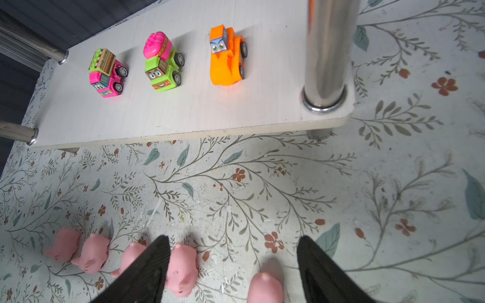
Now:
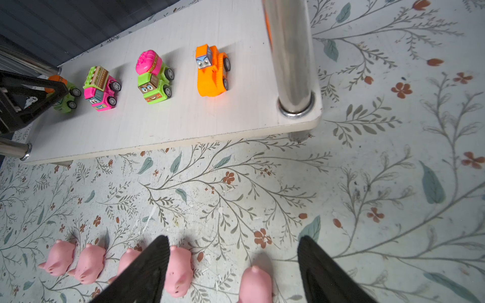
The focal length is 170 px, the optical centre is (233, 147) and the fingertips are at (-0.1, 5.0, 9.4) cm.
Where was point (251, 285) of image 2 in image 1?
[260, 293]
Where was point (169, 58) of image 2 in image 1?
[179, 42]
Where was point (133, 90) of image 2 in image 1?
[140, 76]
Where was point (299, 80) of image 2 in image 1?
[335, 69]
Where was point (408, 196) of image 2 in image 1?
[446, 209]
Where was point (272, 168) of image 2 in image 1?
[287, 167]
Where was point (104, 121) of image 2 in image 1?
[110, 108]
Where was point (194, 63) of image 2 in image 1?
[207, 47]
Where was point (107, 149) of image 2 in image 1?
[112, 138]
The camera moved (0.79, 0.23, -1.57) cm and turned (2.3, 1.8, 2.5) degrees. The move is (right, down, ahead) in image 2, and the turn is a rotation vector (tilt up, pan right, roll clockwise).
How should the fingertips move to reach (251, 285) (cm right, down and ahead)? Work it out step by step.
In image 1: (260, 293)
Lens distortion: small
With the camera's turn undone = (260, 293) rotated by (-2.3, -1.8, -2.5) degrees = (262, 303)
Disparity in y = 303 − 285 = 18 px
Pixels from centre = 303 − 147 = 156 px
Depth = (focal length × move down − pixels from centre × move ahead) / disparity = (170 × 0.23 − 156 × (-1.57)) / 18 = (39.1 − (-244.92)) / 18 = 284.02 / 18 = 15.8 cm
Right of the camera ≈ 1.6 cm
Down from the camera ≈ 12.0 cm
Offset = (right, down, depth) − fingertips = (1.6, 12.0, 15.8) − (-0.1, 5.0, 9.4) = (1.7, 7.0, 6.4) cm
Between the fingers? no
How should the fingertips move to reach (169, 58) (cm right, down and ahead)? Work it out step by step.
In image 1: (179, 42)
Lens distortion: small
With the camera's turn undone = (179, 42) rotated by (-2.3, -1.8, -2.5) degrees = (170, 53)
Disparity in y = 53 − 58 = -5 px, too small to triangulate
Depth ≈ 22.9 cm
Right of the camera ≈ -8.7 cm
Down from the camera ≈ -11.3 cm
Offset = (right, down, depth) − fingertips = (-8.7, -11.3, 22.9) − (-0.1, 5.0, 9.4) = (-8.6, -16.3, 13.5) cm
Between the fingers? no
